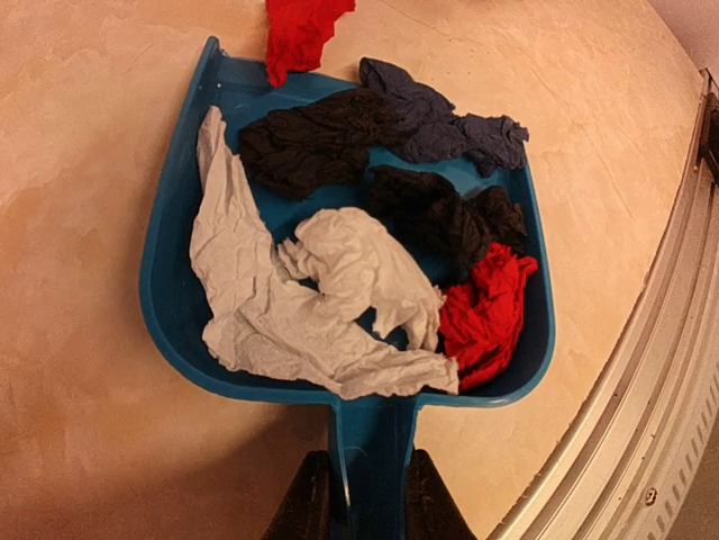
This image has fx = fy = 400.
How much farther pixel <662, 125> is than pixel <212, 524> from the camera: 0.145 metres.
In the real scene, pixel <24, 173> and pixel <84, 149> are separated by 0.023 metres, point to point.
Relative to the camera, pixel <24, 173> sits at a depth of 0.091 metres.
